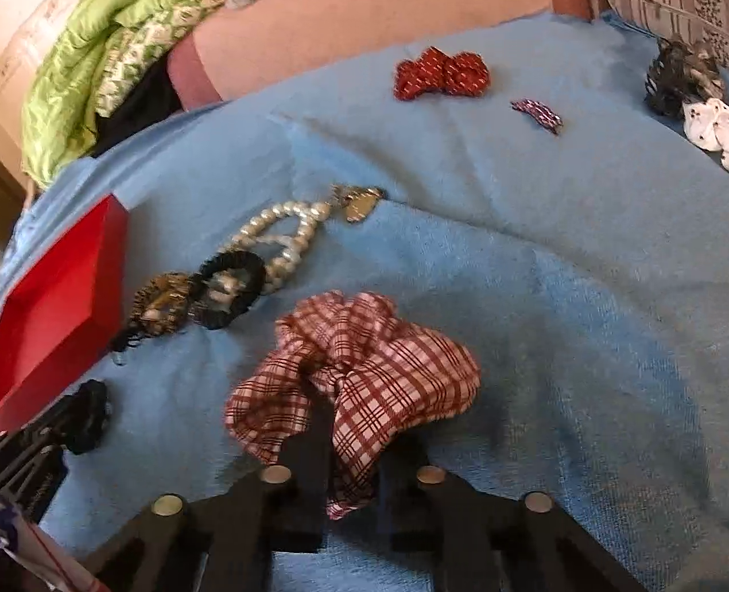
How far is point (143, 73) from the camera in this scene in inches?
19.81

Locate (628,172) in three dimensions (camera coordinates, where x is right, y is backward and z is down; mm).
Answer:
(172, -170, -82)

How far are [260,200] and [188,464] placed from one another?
0.648ft

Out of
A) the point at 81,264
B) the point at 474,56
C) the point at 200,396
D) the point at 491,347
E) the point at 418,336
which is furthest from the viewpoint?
the point at 81,264

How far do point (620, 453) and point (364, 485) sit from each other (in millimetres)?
88

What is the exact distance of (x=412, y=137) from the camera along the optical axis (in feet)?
0.825

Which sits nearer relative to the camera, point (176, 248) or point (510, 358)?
point (510, 358)

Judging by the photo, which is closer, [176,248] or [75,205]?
[176,248]

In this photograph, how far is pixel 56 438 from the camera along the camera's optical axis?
0.135 metres

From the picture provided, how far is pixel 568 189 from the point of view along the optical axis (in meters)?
0.177

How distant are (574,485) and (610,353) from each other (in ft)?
0.174

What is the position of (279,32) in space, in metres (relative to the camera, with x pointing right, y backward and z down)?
(-0.136, -0.463, -0.451)

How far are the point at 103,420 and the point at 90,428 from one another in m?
0.012

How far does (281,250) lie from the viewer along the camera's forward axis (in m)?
0.214

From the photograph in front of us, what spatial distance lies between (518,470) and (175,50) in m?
0.774

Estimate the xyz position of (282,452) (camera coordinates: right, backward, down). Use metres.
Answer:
(-0.022, -0.086, 0.042)

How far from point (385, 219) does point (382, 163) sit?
6.9cm

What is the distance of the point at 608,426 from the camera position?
3.79 inches

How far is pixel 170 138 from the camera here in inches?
18.57

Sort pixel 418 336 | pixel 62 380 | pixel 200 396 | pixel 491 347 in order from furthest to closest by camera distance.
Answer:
pixel 62 380
pixel 200 396
pixel 491 347
pixel 418 336

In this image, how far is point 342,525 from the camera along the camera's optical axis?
9.8 cm

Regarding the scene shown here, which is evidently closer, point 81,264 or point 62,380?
point 62,380

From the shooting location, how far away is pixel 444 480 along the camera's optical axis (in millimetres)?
75
